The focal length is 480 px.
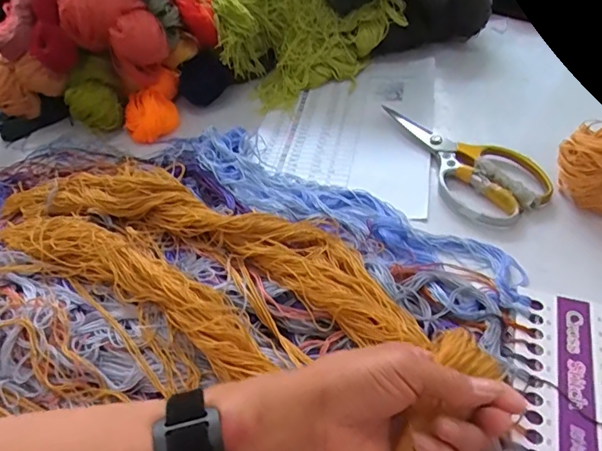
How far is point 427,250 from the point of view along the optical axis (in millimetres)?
447

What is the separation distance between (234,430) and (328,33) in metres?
0.534

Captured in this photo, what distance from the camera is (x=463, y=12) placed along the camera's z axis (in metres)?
0.657

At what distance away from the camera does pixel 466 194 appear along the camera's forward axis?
48.6 centimetres

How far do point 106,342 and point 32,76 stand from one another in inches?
15.75

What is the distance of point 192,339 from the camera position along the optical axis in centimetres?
37.5

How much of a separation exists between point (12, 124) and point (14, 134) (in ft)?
0.047

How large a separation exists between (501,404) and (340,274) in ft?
0.500

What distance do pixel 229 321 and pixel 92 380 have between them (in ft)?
0.397

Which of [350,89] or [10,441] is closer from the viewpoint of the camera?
[10,441]

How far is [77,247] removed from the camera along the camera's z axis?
17.43 inches

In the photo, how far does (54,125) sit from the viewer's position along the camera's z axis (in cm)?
67.9

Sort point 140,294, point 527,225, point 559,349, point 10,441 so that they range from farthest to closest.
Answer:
point 527,225 > point 140,294 > point 559,349 > point 10,441

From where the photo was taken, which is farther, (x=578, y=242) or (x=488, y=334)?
(x=578, y=242)

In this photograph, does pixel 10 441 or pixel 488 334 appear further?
pixel 488 334

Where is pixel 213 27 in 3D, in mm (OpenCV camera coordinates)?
(-112, -254, 622)

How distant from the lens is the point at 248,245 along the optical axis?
431 mm

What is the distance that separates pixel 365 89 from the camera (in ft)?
2.092

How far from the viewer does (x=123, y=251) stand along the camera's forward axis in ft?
1.398

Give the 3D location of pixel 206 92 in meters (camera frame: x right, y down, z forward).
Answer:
(-0.135, -0.191, 0.694)

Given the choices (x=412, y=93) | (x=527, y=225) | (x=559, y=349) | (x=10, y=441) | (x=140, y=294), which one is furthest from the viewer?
(x=412, y=93)

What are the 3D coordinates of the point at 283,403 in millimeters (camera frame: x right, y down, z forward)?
(-10, 100, 273)

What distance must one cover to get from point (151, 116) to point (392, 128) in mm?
297
